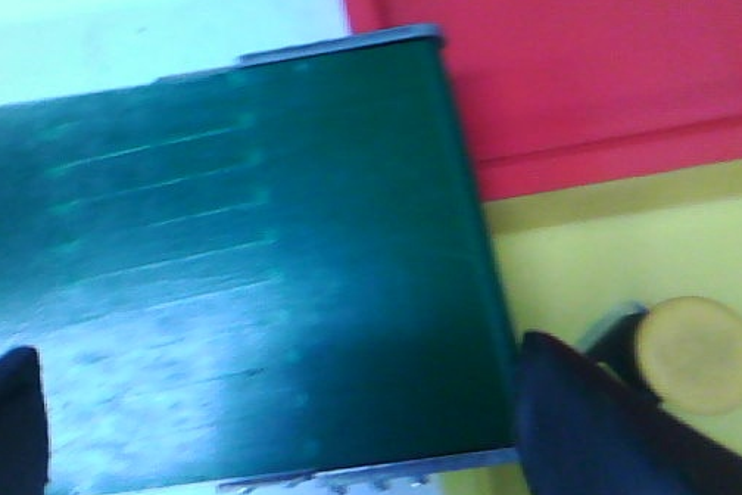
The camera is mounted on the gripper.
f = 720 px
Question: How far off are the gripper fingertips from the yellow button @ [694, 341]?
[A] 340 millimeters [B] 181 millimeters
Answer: [B] 181 millimeters

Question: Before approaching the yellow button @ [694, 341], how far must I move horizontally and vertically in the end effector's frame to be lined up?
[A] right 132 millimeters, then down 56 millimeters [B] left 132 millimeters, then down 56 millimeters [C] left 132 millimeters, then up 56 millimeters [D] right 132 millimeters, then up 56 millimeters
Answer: [A] right 132 millimeters, then down 56 millimeters

